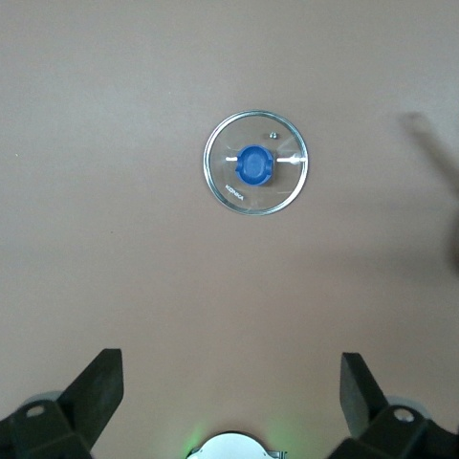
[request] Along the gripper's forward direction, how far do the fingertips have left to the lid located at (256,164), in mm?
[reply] 406 mm
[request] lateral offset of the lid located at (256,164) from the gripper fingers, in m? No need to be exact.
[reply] 0.01 m right
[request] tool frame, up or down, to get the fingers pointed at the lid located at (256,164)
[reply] up
